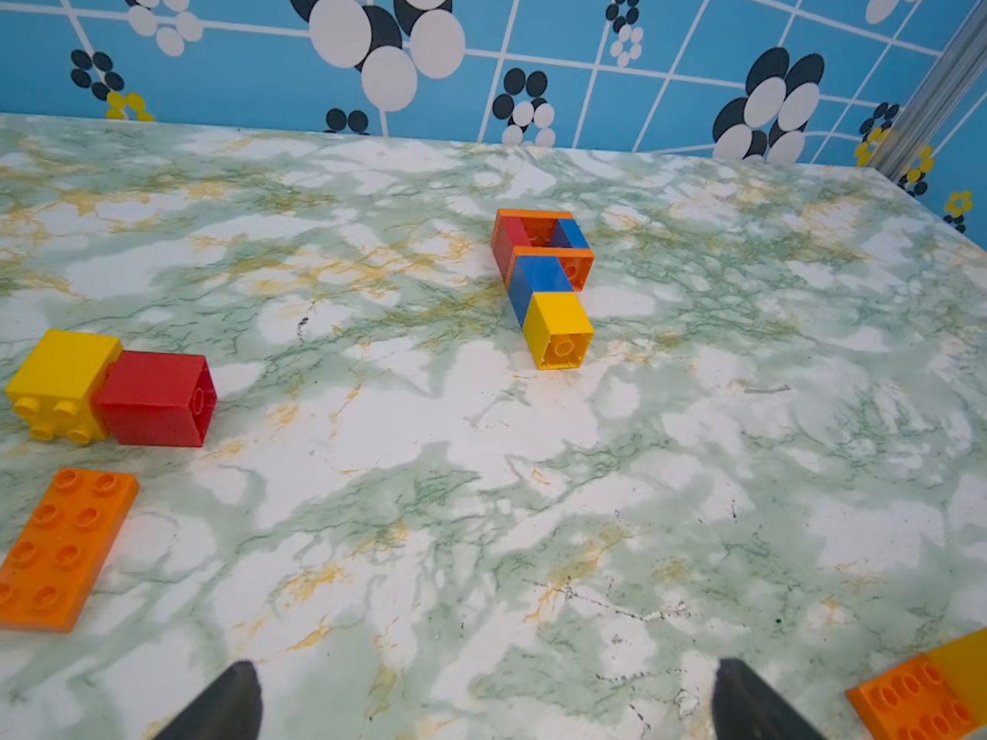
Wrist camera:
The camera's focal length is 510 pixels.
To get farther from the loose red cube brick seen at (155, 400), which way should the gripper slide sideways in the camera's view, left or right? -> Right
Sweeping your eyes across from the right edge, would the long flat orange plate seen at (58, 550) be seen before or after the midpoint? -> After
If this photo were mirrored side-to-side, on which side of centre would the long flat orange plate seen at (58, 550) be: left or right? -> Right
